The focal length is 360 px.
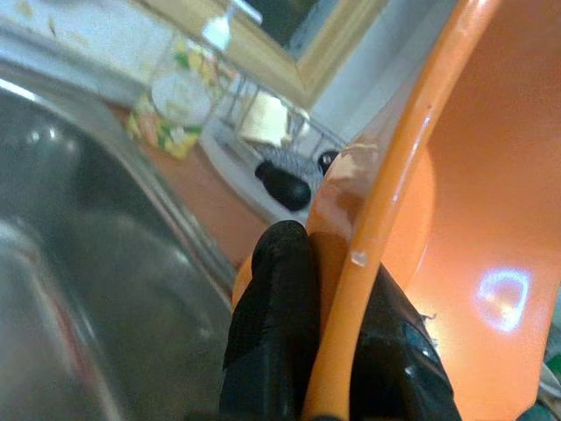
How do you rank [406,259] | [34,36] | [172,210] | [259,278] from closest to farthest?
[259,278] → [406,259] → [172,210] → [34,36]

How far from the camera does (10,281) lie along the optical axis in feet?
1.08

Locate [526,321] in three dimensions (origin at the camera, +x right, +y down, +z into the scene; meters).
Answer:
(0.126, 0.057, 0.182)

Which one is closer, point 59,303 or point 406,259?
point 406,259

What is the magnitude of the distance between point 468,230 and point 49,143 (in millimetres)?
346

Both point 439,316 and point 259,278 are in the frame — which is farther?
point 439,316

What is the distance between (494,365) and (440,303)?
43mm

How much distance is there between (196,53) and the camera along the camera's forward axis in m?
0.36

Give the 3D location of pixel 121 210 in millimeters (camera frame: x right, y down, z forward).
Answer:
(-143, 0, 310)

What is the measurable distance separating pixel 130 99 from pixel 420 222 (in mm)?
390

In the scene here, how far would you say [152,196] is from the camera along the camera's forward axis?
0.30 m

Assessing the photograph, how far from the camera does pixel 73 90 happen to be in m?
0.37

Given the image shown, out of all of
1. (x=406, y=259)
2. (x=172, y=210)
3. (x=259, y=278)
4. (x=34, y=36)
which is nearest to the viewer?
(x=259, y=278)

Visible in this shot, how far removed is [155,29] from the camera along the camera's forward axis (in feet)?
1.44

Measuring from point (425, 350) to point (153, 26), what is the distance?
1.603 ft

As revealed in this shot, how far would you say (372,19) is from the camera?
71.5cm

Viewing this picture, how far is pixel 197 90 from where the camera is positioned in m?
0.38

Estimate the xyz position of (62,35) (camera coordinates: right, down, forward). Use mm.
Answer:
(-240, -192, 380)

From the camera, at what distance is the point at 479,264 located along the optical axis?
0.18 metres

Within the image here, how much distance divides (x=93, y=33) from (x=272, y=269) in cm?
44.6

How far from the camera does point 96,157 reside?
12.75 inches

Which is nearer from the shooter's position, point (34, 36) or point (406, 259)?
point (406, 259)

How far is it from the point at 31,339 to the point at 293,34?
2.164 feet
